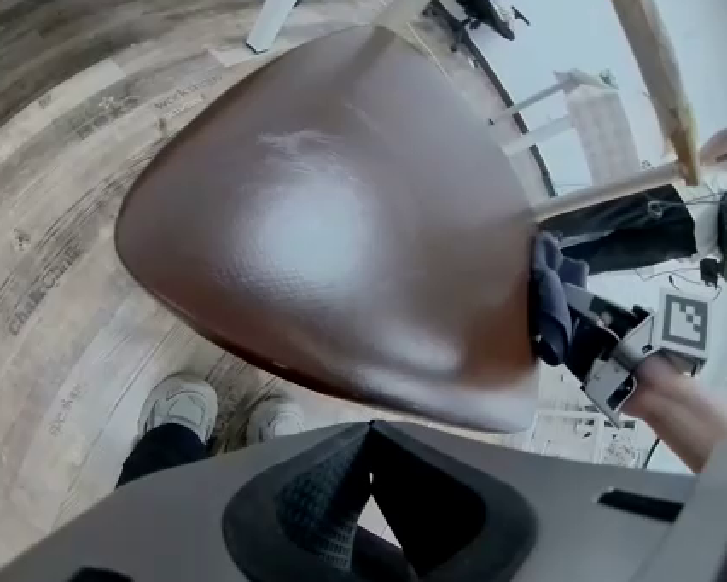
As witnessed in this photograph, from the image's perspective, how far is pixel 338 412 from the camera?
0.56 m

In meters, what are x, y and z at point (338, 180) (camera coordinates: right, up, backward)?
(-0.013, 0.057, -0.126)

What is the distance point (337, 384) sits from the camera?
11.1 centimetres

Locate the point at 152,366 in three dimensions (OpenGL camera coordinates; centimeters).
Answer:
(-36.0, -12.4, -35.9)

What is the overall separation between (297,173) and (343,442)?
116 mm

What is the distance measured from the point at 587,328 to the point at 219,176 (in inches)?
14.88

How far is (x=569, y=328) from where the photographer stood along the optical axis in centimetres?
24.7

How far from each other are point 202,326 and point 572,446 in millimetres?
2573

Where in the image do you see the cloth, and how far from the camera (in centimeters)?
(557, 297), 25.1 centimeters

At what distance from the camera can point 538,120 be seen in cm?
207.1

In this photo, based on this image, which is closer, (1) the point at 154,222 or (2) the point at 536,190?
(1) the point at 154,222

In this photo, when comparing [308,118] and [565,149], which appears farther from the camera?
[565,149]

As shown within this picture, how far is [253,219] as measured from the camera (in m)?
0.10

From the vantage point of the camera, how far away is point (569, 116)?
0.76 meters

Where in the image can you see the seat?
(319, 229)

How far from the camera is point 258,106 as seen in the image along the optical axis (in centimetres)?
10.5

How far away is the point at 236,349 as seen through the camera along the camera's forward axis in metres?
0.09

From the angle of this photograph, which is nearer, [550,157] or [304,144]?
[304,144]

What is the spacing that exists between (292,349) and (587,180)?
11.135ft
